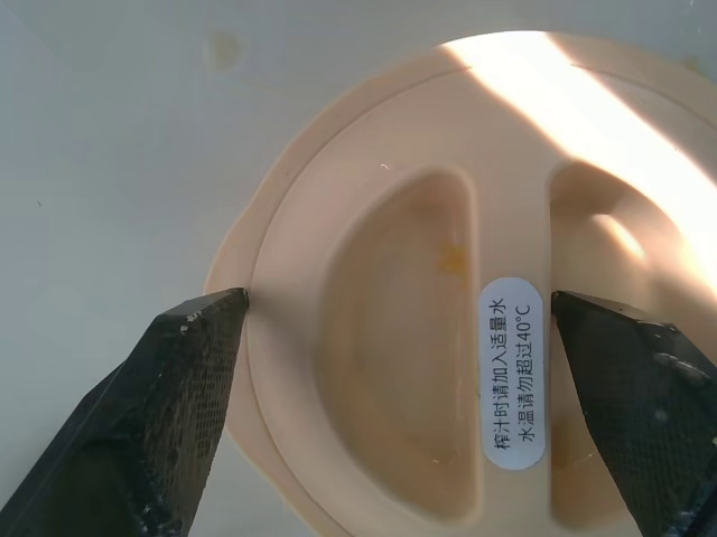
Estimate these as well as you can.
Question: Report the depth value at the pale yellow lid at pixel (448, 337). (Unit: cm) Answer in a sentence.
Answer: From where the picture was taken, the pale yellow lid at pixel (448, 337) is about 10.2 centimeters away.

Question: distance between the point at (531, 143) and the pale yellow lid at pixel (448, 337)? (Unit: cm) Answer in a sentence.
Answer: The distance separating the point at (531, 143) and the pale yellow lid at pixel (448, 337) is roughly 4.6 centimeters.

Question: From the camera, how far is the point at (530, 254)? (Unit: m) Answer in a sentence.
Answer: Measured from the camera, the point at (530, 254) is 0.087 meters away.

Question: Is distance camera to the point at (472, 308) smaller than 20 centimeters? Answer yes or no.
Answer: yes

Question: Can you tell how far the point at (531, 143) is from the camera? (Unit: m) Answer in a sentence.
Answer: The point at (531, 143) appears at a camera distance of 0.091 meters.

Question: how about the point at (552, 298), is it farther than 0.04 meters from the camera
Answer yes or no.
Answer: yes

